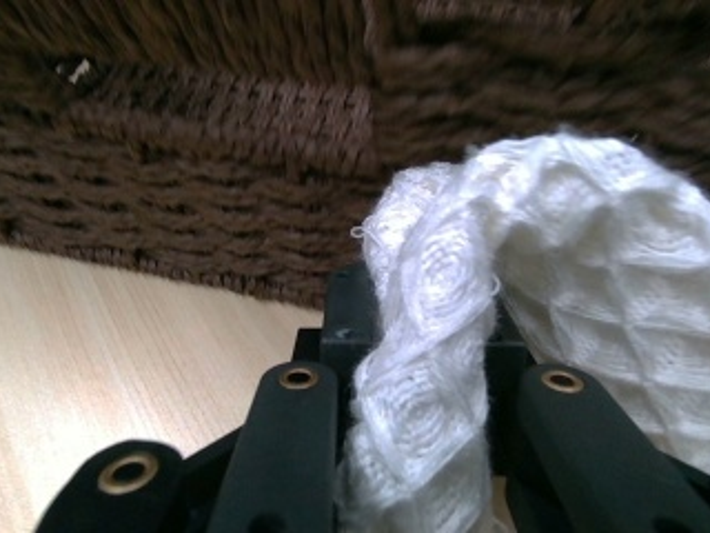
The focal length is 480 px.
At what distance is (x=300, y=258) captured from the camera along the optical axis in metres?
0.148

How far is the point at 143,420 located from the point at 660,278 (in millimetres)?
145

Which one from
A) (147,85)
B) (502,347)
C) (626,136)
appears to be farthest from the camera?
(147,85)

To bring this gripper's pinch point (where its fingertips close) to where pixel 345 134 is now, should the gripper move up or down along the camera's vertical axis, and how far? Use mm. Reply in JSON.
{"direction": "up", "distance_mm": 37}

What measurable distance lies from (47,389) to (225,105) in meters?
0.112

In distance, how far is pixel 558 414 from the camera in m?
0.064

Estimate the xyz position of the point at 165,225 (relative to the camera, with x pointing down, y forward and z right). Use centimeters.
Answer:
(-1.3, 15.3, -6.0)

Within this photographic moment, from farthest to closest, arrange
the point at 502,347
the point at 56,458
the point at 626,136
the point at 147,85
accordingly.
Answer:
the point at 56,458, the point at 147,85, the point at 626,136, the point at 502,347

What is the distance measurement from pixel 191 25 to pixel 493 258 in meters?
0.064

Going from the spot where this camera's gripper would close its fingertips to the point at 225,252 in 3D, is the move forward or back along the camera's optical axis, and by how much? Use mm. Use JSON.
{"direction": "forward", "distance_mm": 47}

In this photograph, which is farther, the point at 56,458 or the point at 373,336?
the point at 56,458

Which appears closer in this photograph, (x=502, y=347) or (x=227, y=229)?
(x=502, y=347)

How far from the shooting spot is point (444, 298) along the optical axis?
0.068 meters

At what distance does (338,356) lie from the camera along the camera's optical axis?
7.9 centimetres

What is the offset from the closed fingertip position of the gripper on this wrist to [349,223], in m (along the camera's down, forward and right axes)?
(-0.018, 0.019, -0.010)

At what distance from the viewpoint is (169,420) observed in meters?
0.151

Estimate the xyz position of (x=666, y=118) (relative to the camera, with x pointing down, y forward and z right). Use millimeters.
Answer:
(-30, 97, 63)

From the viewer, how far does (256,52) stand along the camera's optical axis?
86mm

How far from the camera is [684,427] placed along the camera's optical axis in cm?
8.4

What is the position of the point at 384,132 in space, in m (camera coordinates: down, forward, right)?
(-0.027, 0.096, 0.006)

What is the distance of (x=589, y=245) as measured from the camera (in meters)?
0.077

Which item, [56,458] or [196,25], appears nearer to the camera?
[196,25]

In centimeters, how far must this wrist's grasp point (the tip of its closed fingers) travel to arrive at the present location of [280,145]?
4.4

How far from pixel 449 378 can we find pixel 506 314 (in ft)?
0.082

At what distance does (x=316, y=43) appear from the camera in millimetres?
81

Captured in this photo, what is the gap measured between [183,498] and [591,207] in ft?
0.223

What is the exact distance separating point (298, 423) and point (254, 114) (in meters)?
0.081
